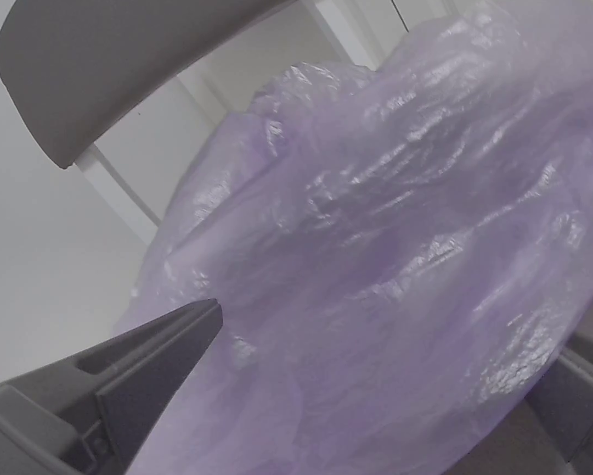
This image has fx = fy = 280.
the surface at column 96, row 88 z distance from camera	22.9 cm
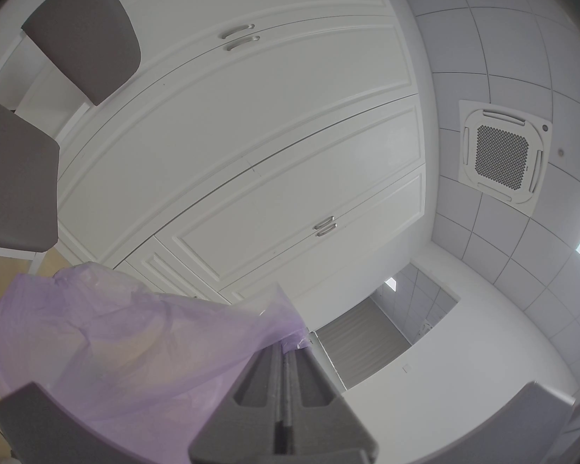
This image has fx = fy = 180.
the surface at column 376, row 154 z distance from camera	75.6 cm
